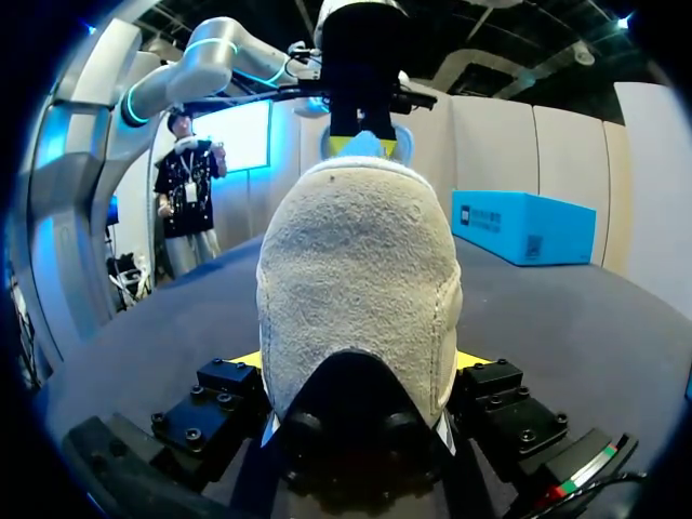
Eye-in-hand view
Compare the spot at pixel (306,358) with the spot at pixel (346,91): which one is closer to the camera?
the spot at pixel (306,358)
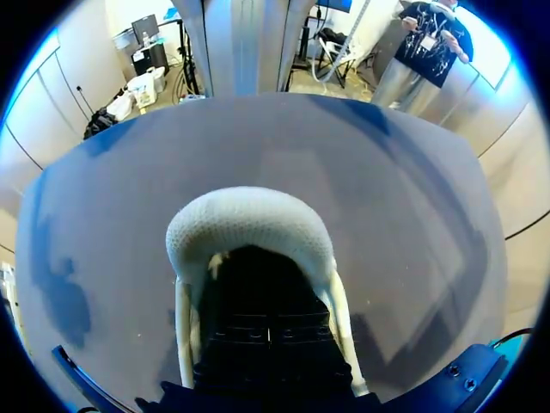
Compare the spot at pixel (139,89) with the spot at pixel (274,166): which one is closer to the camera?
the spot at pixel (274,166)
